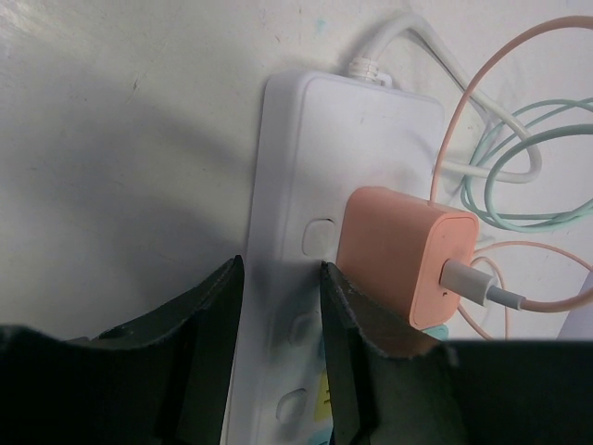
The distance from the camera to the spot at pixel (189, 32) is 0.122 metres.
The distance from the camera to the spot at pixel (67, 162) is 0.112 metres.
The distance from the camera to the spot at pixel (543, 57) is 0.282 metres.
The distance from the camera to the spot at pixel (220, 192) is 0.148 metres.
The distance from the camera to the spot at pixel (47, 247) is 0.116 metres.
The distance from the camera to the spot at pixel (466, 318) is 0.335 metres.
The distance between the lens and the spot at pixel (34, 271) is 0.116 metres.
